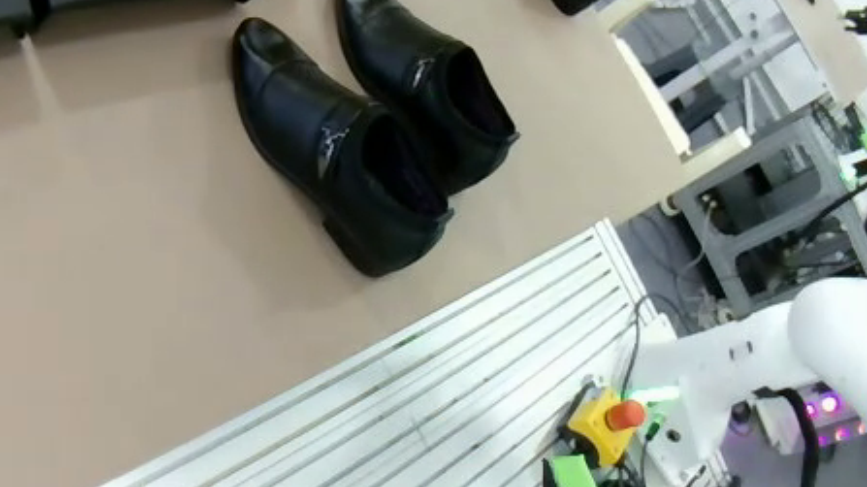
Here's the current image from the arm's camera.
Q1. The black loafer near (417, 68) and the shoe near (340, 146): distance in cm? Answer in a sentence.
A1. I'd say 16.1 cm.

Q2. Which is the more faraway one, the black loafer near (417, 68) or the shoe near (340, 146)? Answer in a sentence.
A2. The black loafer is farther.

Q3. Measure the width of the shoe near (340, 146) from the image. Use cm. Tell me briefly.
A3. About 10.4 cm, judging by the image.

